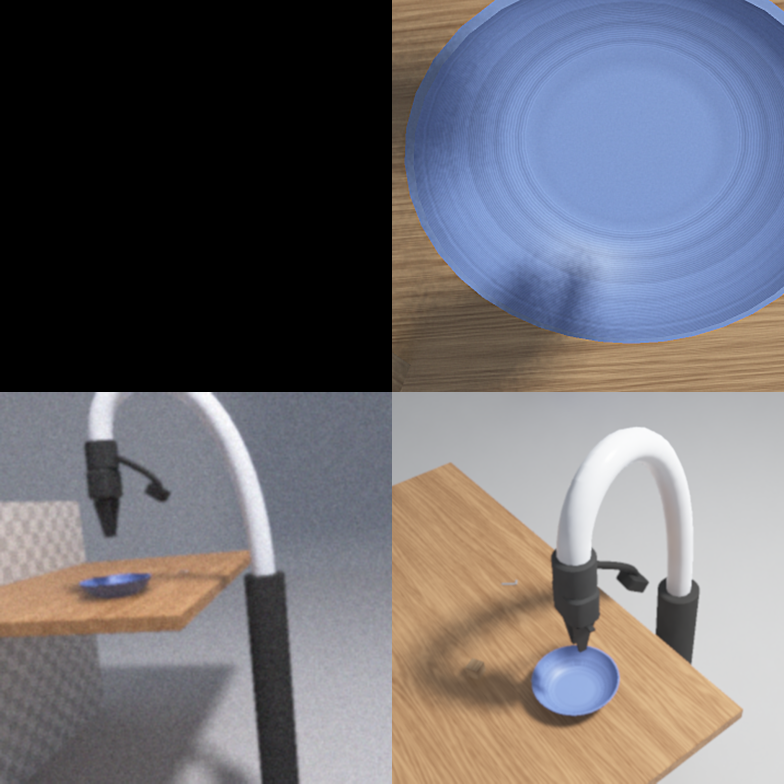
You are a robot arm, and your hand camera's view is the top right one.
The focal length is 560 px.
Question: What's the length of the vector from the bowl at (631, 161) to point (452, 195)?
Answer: 73 mm

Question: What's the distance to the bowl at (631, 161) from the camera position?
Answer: 235 mm

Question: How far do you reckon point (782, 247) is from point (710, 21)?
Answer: 99 mm

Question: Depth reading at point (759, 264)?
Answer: 235 mm

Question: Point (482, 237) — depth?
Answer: 237 mm

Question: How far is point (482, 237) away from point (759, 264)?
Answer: 118 mm

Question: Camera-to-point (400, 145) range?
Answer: 242 mm

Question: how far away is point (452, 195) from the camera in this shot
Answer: 223 mm

